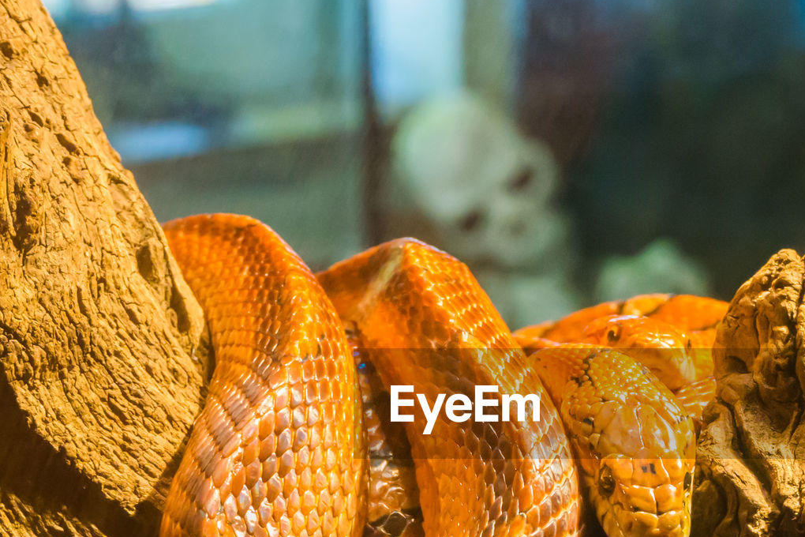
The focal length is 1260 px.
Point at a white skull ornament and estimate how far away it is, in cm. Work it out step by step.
Pixel: (488, 200)
Edges: (428, 100), (556, 310)
Size in pixels = sqrt((556 - 428)^2 + (310 - 100)^2) = 246 px
Actual size: about 10.0 cm
Distance from the camera = focal length * actual size / size in pixels = 1260 * 10.0 / 246 = 51.2 cm
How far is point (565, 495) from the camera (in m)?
0.23
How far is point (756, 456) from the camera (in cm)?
22.9
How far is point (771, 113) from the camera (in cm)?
52.5
